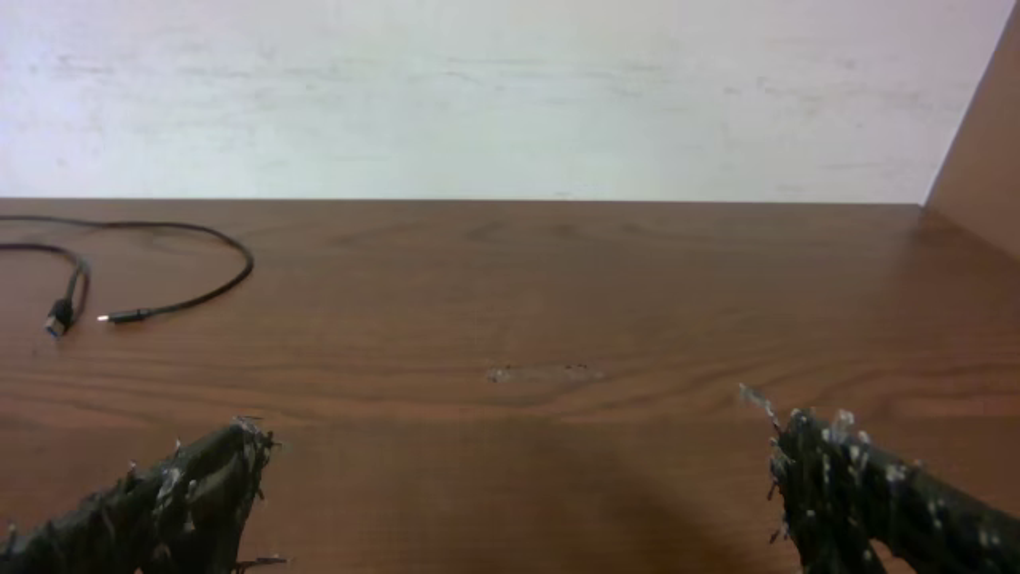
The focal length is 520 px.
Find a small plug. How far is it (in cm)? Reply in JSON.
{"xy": [58, 324], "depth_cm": 38.4}
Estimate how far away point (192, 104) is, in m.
0.541
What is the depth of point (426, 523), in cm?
26.2
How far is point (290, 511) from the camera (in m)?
0.265
